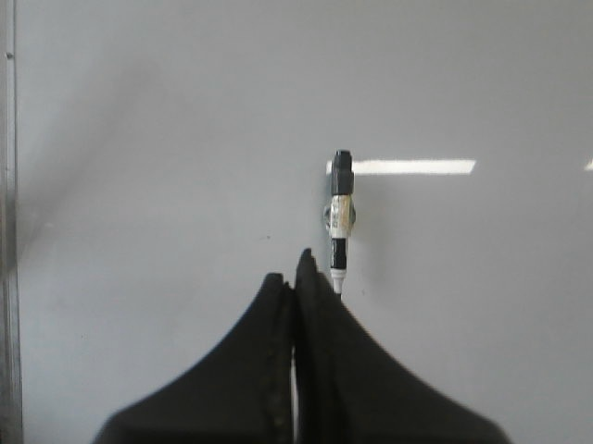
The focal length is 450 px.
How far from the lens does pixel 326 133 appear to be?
424 millimetres

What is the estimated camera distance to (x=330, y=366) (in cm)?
7.6

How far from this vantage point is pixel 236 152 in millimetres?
425

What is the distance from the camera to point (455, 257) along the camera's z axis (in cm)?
42.3

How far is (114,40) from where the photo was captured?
1.407ft

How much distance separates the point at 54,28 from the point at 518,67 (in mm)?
433

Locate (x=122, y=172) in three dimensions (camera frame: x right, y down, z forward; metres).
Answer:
(-0.164, -0.027, 0.428)

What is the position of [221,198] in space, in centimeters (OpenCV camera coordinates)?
(-7.1, -0.3, 42.6)

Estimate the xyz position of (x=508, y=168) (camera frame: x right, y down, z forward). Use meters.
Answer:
(0.194, -0.030, 0.421)

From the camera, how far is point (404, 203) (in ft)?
1.388

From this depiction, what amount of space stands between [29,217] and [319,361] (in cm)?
43.3

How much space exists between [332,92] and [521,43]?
0.585 ft

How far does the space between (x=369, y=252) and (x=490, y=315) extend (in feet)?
0.412

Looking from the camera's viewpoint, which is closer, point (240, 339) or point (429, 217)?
point (240, 339)

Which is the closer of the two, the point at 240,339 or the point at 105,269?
the point at 240,339

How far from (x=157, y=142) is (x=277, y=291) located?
34.9 cm

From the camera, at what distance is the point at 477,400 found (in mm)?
426

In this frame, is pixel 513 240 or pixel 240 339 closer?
pixel 240 339

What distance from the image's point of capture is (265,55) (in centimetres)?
42.5

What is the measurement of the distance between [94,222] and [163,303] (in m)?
0.101

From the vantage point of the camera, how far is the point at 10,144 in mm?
430
